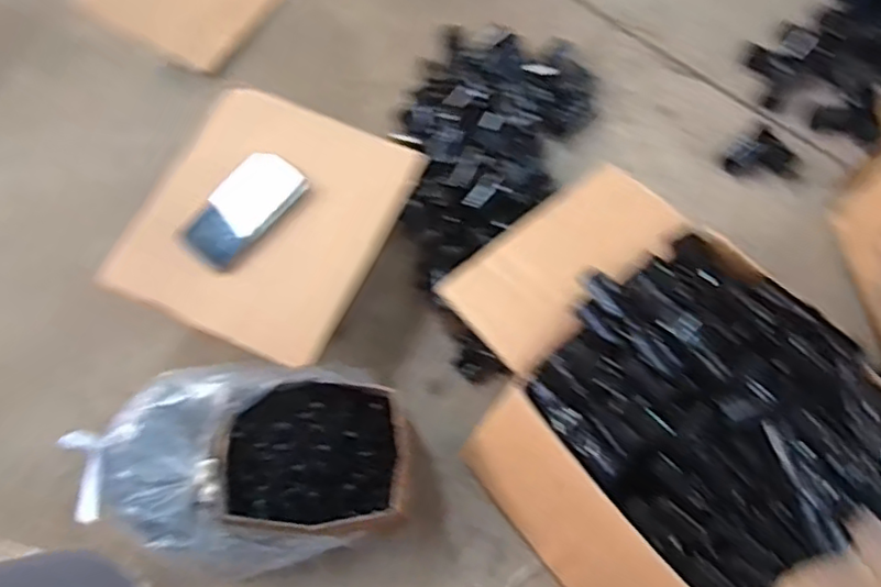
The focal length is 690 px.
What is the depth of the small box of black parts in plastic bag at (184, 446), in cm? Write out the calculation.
Edge pixels: (74, 511), (366, 531)
Physical span ≈ 31.8 cm
Span in the image = sqrt((366 - 74)^2 + (531 - 511)^2) = 293 px
Depth = focal length * physical span / span in the image = 690 * 31.8 / 293 = 74.9 cm
